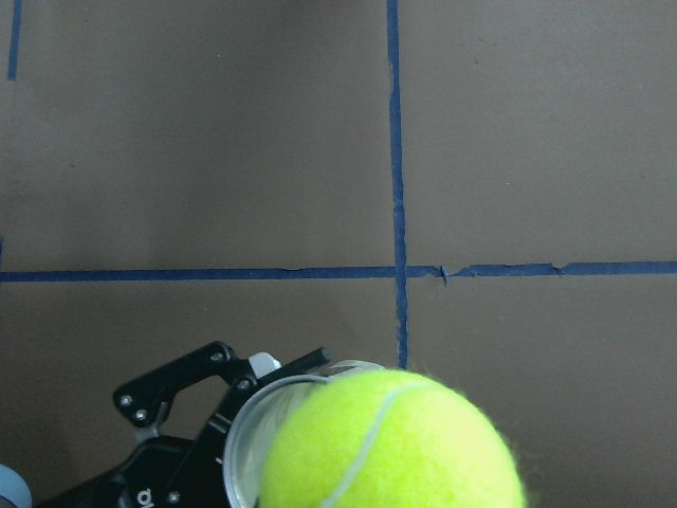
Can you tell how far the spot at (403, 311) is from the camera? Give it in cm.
42.0cm.
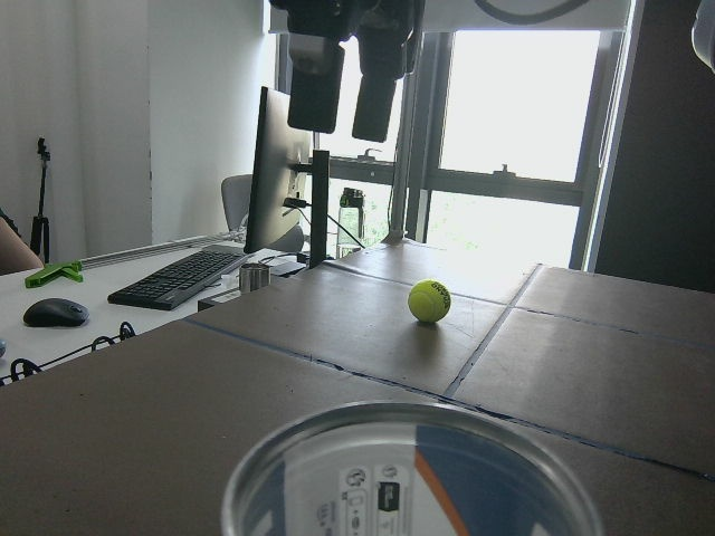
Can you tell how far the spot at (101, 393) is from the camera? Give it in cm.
54.1cm.
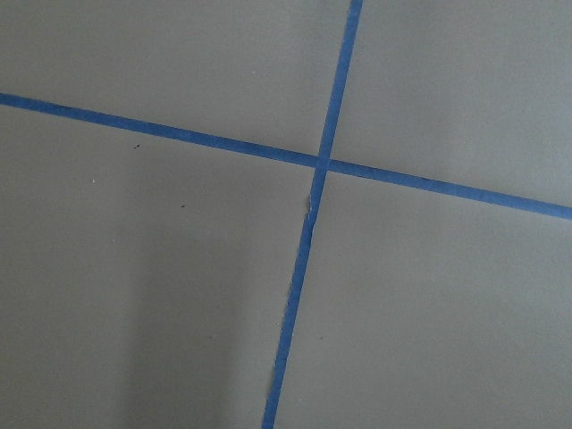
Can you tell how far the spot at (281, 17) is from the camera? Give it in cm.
35.1cm.
